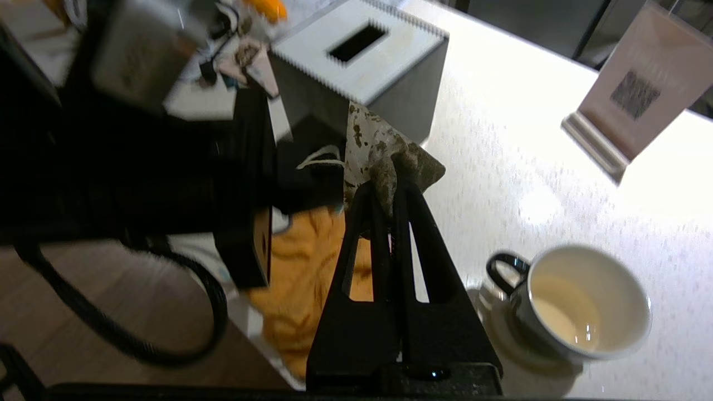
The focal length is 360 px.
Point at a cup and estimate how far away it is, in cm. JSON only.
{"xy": [580, 305], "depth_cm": 33.5}
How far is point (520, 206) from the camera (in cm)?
43.4
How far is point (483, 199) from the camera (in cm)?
44.2
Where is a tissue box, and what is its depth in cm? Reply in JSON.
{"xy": [362, 54], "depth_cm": 35.7}
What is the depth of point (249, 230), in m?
0.155
